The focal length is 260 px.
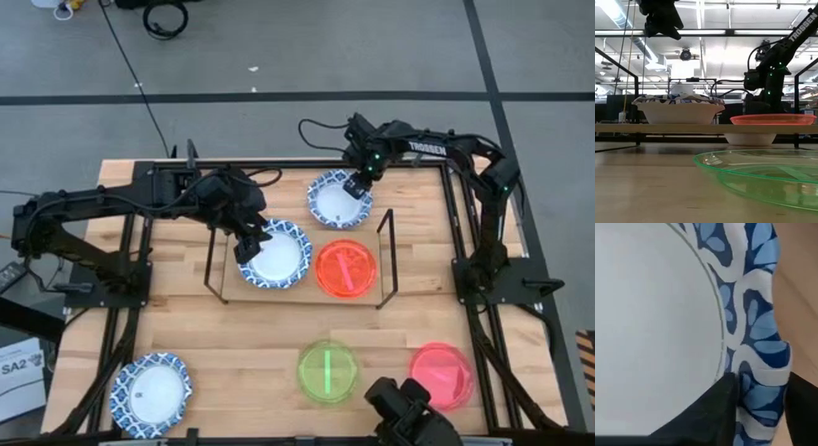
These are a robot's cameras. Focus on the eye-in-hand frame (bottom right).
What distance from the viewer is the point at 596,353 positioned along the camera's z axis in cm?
15.0

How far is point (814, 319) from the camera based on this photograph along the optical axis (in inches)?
5.04

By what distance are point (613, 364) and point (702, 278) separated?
0.069 metres

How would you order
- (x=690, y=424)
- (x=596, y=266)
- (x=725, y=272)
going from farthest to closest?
(x=596, y=266) → (x=725, y=272) → (x=690, y=424)

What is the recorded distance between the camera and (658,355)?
0.144 m

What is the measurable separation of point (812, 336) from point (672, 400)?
8.5 cm

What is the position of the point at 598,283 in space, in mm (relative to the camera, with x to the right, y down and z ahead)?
(-55, -26, 140)

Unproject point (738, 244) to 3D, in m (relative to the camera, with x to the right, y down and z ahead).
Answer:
(0.013, -0.036, 0.103)

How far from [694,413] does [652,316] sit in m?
0.080

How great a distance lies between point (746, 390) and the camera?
0.336 ft

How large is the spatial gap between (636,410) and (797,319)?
0.339 feet

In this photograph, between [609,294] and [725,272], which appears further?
[609,294]

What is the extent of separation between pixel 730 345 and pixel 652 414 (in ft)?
0.212

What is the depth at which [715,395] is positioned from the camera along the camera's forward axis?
3.20 inches

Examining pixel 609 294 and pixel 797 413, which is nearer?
pixel 797 413

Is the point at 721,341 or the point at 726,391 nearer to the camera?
the point at 726,391

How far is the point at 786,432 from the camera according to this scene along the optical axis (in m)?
0.139

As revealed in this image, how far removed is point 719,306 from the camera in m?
0.127

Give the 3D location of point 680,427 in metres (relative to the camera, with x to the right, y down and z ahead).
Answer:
(-0.006, 0.022, 0.062)

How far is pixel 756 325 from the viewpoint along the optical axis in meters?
0.097

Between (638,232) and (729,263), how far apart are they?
1.98 inches

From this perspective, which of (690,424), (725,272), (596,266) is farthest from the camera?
(596,266)

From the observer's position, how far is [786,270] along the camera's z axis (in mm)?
126
